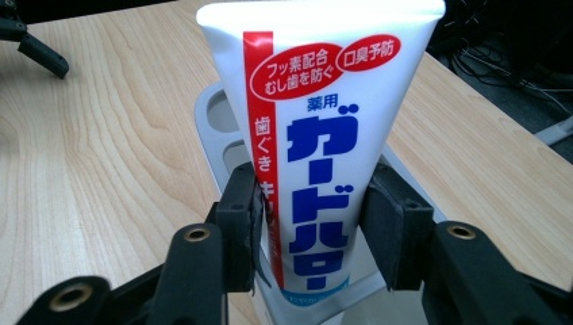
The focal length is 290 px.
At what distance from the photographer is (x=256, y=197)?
7.9cm

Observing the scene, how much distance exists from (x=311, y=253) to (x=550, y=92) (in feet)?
6.679

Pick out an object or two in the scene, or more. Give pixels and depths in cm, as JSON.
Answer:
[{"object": "white toothpaste tube", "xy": [318, 136], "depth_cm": 6.9}]

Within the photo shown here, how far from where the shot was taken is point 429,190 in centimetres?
26.4

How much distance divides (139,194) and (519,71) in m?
1.921

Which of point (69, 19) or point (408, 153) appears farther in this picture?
point (69, 19)

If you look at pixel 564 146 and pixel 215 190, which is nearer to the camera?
pixel 215 190

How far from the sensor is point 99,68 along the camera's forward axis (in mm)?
312

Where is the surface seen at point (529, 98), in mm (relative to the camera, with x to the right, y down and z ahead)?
(1273, -335, 1527)

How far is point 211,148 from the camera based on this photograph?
4.87 inches

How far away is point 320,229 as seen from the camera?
84mm

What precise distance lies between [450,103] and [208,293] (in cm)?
36.4

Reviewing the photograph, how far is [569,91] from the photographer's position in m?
1.540

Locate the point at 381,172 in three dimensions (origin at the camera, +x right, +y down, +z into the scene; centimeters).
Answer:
(2.8, 0.3, 8.7)

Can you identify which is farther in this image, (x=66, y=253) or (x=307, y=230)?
(x=66, y=253)

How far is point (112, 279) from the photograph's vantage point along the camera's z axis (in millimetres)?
195

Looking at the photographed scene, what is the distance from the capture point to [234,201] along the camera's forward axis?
0.243ft

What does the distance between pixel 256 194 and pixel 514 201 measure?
0.288 meters
